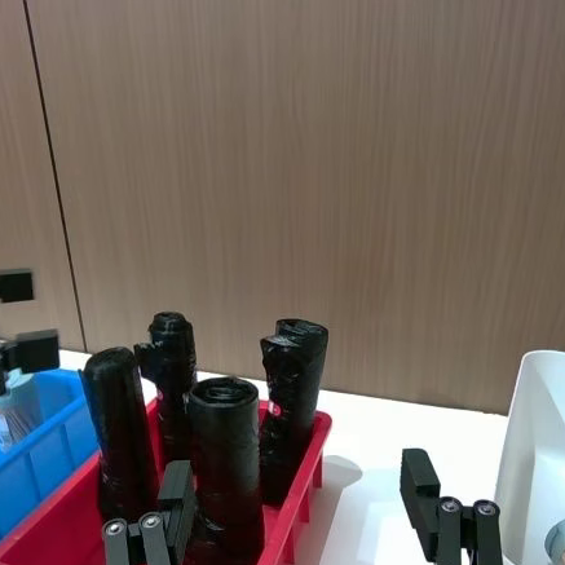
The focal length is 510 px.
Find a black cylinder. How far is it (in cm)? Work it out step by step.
Location: (128, 481)
Opposite edges: (97, 438), (148, 431)
Size in pixels = sqrt((148 - 97)**2 + (438 - 431)**2) = 51 px
Real size ~ 3.8 cm
Distance from the camera = focal length * real size / size in pixels = 510 * 3.8 / 51 = 38.0 cm
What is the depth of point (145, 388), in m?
0.675
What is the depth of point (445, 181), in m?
0.531
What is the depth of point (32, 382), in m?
0.523
